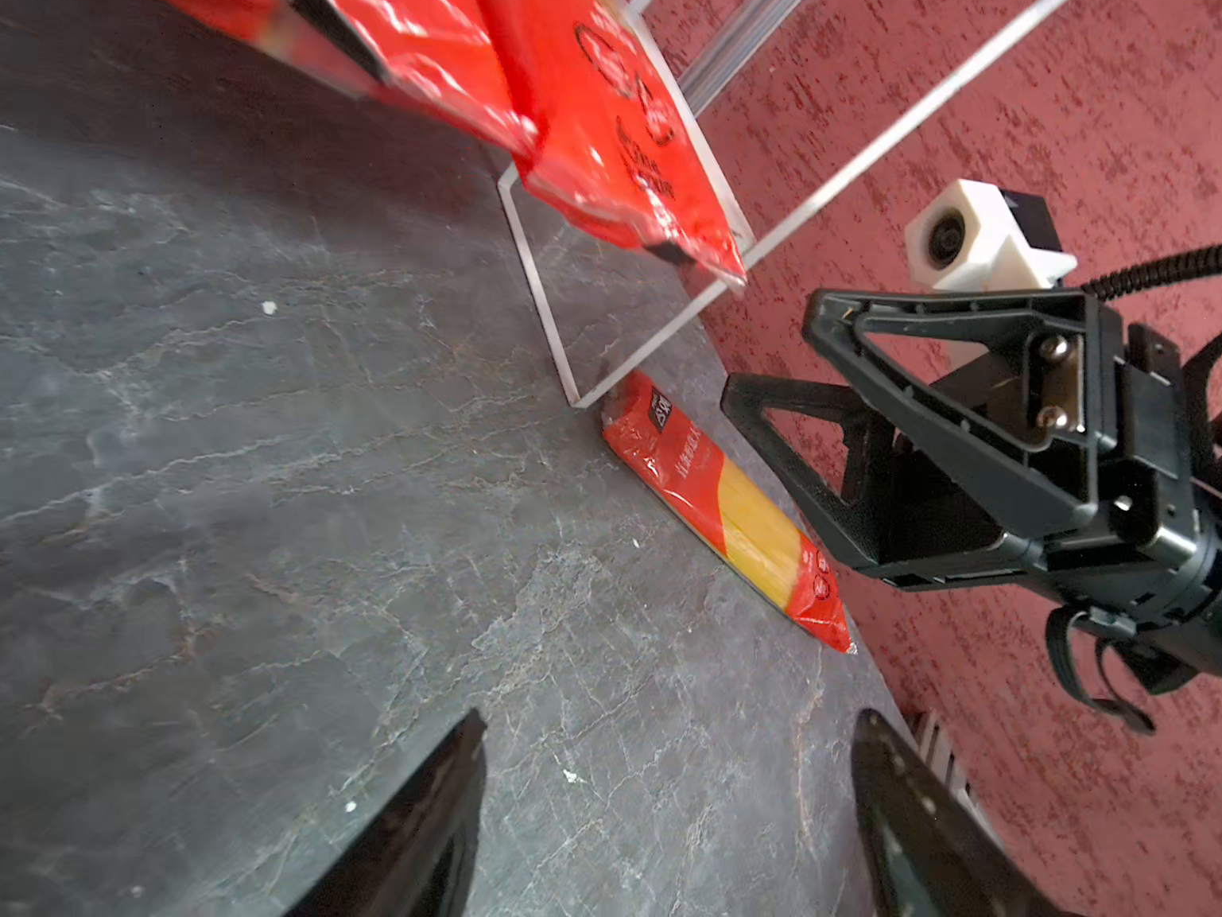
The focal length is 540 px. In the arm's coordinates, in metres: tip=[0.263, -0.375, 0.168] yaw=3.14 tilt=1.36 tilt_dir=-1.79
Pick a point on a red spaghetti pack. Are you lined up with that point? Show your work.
Red spaghetti pack: at (682, 464)
Where the gripper would land if lowered straight down: (313, 879)
Error right in the picture ≈ 0.146 m
Error up in the picture ≈ 0.241 m
Picture right, in the arm's axes = (cos(yaw), sin(yaw)) = (cos(3.14), sin(3.14)) = (-1.000, 0.002)
Picture up, in the arm's axes = (-sin(yaw), cos(yaw)) = (-0.002, -1.000)
Move = error right × picture right + error up × picture up = 0.146 × (-1.000, 0.002) + 0.241 × (-0.002, -1.000) = (-0.146, -0.241) m
Goal = tip + move = (0.263, -0.375) + (-0.146, -0.241) = (0.117, -0.616) m
Length of the move = √((-0.146)² + (-0.241)²) = 0.282 m
Lined up (within 0.02 m)? 0.282 ≥ 0.02, so no
